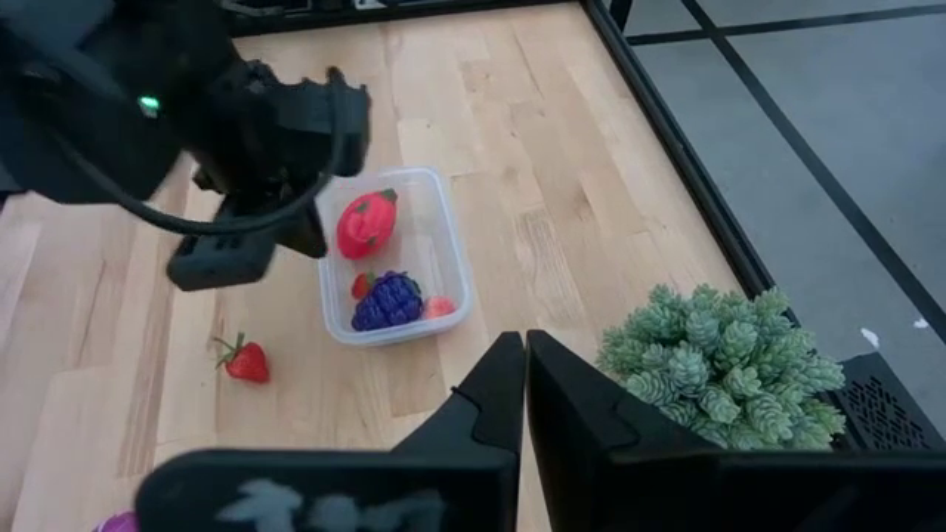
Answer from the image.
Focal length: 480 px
the small strawberry seen at (244,361) in-plane gripper correction - 198 mm left, then 151 mm down
the red fruit seen at (370,216) lateral displacement from the fingertips - 108 mm left
tool tip to the red fruit seen at (370,216) along axis - 336 mm
forward reach from the gripper tips to the small strawberry seen at (244,361) - 241 mm
